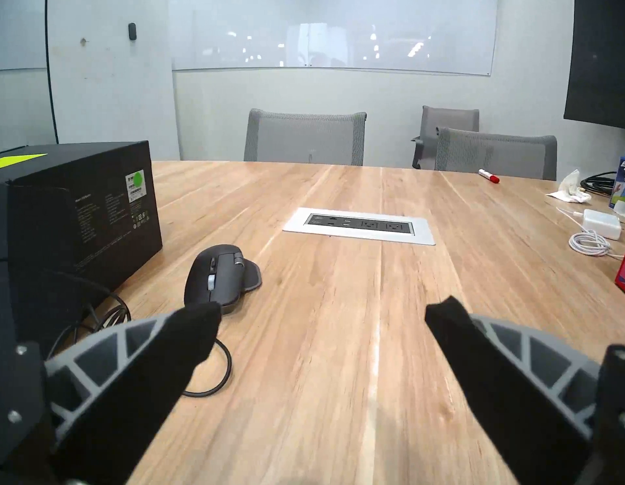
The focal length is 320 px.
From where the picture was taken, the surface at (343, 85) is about 251.4 cm away.
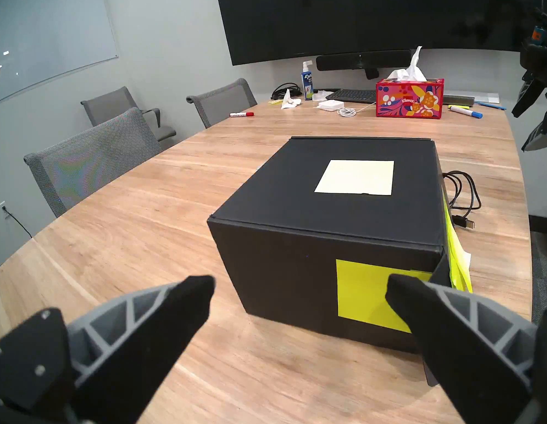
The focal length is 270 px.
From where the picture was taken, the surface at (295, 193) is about 27.4 cm away.
